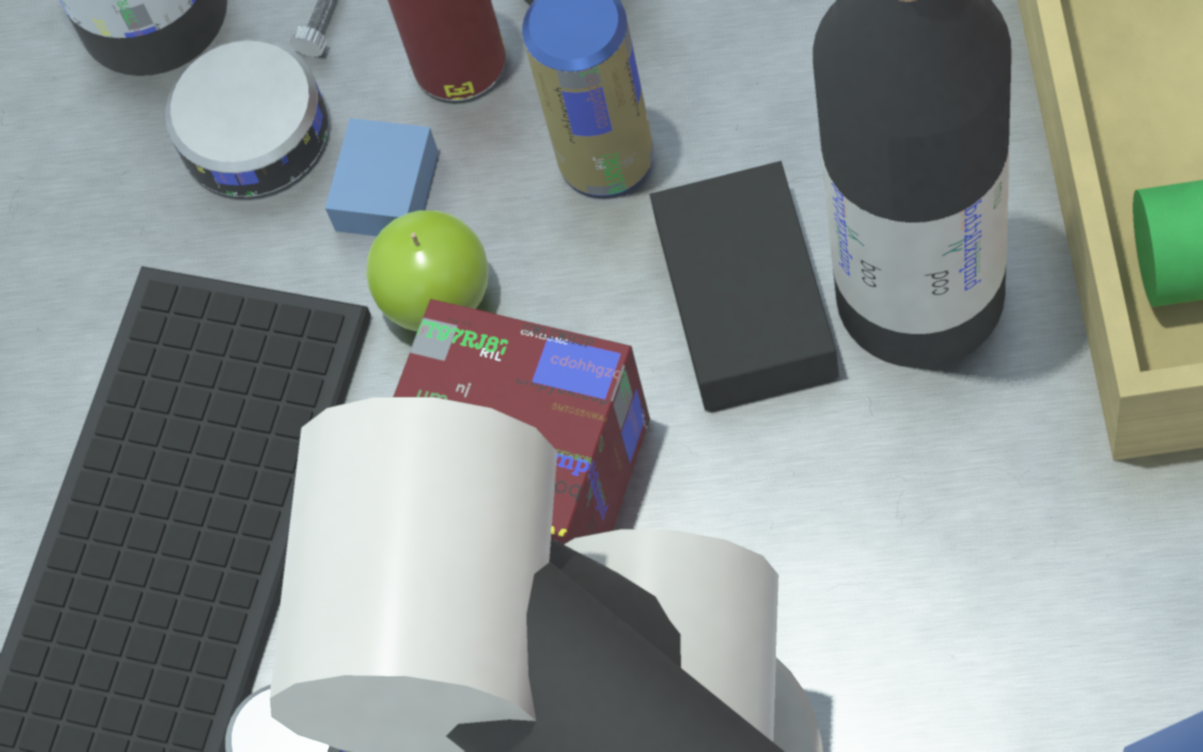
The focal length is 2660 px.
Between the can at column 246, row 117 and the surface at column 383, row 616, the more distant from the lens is the can at column 246, row 117.
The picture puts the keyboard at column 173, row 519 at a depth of 4.5 feet.
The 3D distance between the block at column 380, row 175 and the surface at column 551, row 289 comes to 0.4 feet.
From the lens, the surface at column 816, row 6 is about 4.8 feet away.
